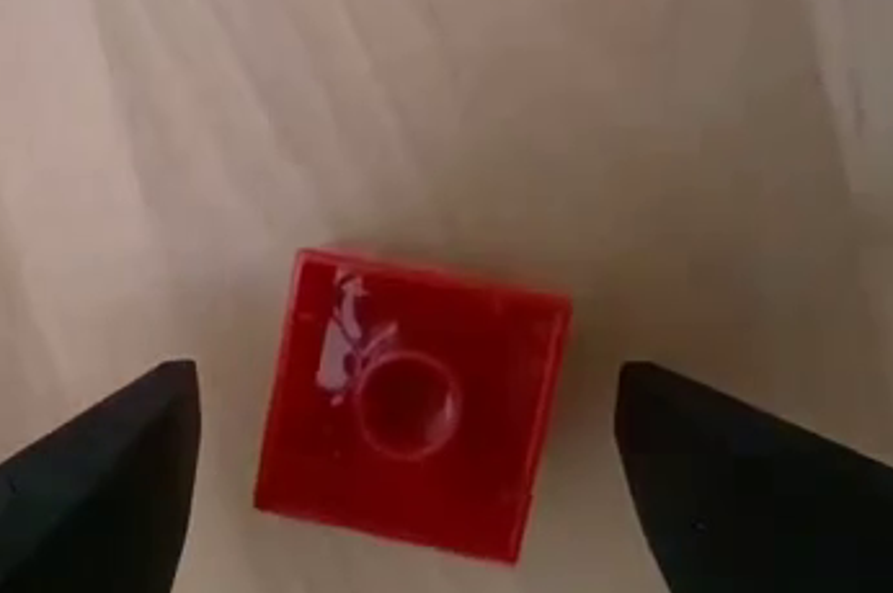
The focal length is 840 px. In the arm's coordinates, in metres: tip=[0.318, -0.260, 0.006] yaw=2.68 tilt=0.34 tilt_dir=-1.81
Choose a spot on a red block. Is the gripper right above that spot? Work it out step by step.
Red block: at (414, 408)
Going straight down, the gripper lands at: (404, 411)
Offset right in the picture ≈ 0.001 m
Offset up in the picture ≈ 0.003 m
Picture right, in the arm's axes = (cos(yaw), sin(yaw)) = (cos(2.68), sin(2.68)) = (-0.895, 0.445)
Picture up, in the arm's axes = (-sin(yaw), cos(yaw)) = (-0.445, -0.895)
Move = offset right × picture right + offset up × picture up = 0.001 × (-0.895, 0.445) + 0.003 × (-0.445, -0.895) = (-0.002, -0.002) m
New position = tip + move = (0.318, -0.260) + (-0.002, -0.002) = (0.316, -0.262) m
Length of the move = √((-0.002)² + (-0.002)²) = 0.003 m
Lined up (within 0.02 m)? 0.003 < 0.02, so yes
